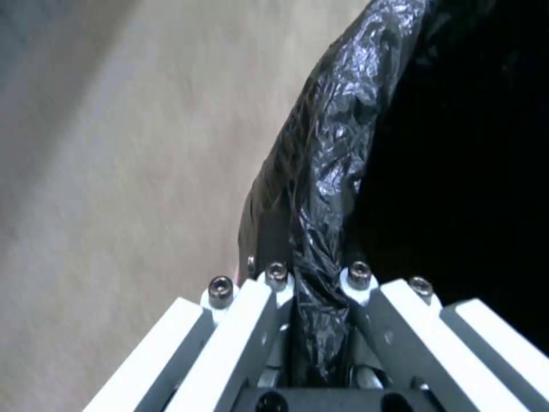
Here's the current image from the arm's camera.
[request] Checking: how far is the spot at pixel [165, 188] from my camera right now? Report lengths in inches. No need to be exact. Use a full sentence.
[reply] The camera sees the spot at pixel [165, 188] at a depth of 17 in.
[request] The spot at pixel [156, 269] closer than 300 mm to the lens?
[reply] No.
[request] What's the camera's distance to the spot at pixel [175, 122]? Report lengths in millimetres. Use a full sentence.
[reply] The range from the camera to the spot at pixel [175, 122] is 490 mm.
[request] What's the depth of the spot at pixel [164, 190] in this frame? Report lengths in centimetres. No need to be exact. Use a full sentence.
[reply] The spot at pixel [164, 190] is at a depth of 44 cm.
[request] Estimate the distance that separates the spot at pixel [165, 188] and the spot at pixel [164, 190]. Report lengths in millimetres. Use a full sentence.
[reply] The 3D distance between the spot at pixel [165, 188] and the spot at pixel [164, 190] comes to 3 mm.
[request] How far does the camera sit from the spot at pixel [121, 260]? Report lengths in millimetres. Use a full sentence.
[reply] Measured from the camera, the spot at pixel [121, 260] is 391 mm away.
